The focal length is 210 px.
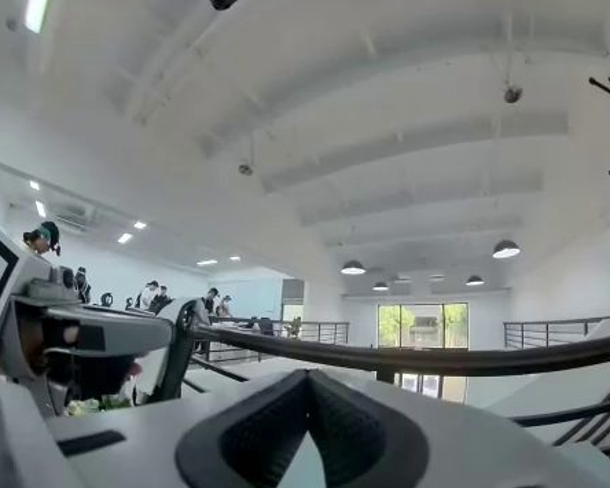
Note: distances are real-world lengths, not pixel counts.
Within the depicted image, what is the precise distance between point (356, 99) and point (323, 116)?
0.513 m

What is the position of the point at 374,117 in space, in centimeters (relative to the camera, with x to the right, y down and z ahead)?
(96.6, -180.9, 266.2)

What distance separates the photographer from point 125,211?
2363 mm

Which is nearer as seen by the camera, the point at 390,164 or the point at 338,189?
the point at 390,164

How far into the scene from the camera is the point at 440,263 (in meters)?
5.559

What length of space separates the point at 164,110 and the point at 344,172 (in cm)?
311.8

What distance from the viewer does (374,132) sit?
2.922 meters

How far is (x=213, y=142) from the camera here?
10.127ft

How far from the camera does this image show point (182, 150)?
3.012 metres

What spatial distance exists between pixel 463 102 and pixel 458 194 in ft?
6.718

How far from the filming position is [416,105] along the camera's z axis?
234.8 cm

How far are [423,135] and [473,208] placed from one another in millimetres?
2242

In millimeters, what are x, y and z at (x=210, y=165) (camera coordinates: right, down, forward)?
(-1665, -1419, 3450)

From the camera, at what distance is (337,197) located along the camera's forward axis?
451.6 cm

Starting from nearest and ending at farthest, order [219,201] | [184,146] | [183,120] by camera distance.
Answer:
[183,120]
[184,146]
[219,201]

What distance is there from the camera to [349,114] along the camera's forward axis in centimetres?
267.2

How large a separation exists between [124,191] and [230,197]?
71.37 inches

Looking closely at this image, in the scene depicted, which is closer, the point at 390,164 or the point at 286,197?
the point at 390,164

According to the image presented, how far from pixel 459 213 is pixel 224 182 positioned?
4970 millimetres

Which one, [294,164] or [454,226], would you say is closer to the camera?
[294,164]

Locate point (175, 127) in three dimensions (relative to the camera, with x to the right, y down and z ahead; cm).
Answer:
(-197.5, -183.5, 271.3)

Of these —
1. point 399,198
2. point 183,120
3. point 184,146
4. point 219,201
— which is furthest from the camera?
point 399,198

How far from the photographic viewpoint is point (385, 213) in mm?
4597
